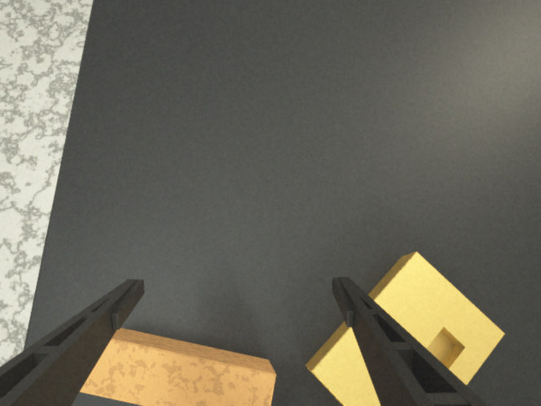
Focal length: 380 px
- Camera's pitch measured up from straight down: 17°
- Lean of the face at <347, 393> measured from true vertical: 90°
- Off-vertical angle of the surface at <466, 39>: 90°
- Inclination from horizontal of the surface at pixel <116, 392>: 0°
